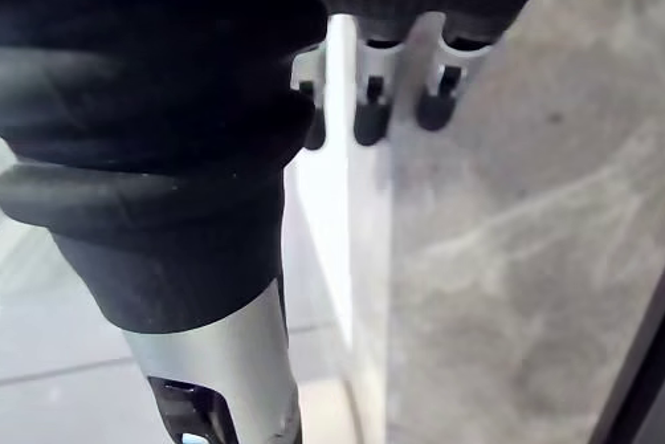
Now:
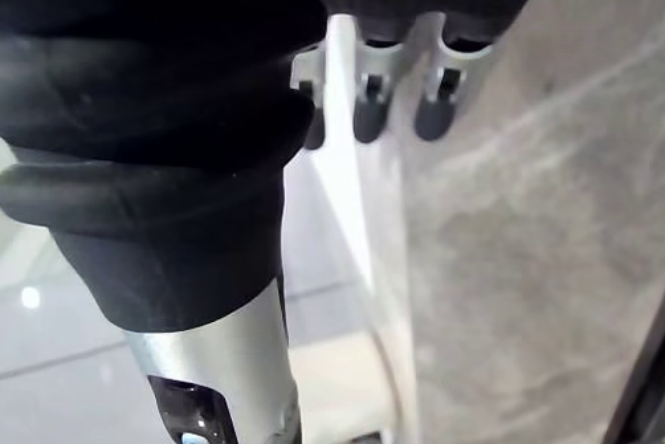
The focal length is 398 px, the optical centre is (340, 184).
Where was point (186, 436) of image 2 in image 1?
on the gripper
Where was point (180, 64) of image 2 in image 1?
on the gripper
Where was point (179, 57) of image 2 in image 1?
on the gripper
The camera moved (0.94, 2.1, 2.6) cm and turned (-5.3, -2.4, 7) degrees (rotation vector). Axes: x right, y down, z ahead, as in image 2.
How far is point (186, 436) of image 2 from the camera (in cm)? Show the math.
In image 1: it moves with the camera, so can't triangulate
Depth by eye ~ 8.2 cm
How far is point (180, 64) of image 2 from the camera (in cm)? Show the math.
In image 1: it moves with the camera, so can't triangulate
Depth by eye ~ 4.7 cm
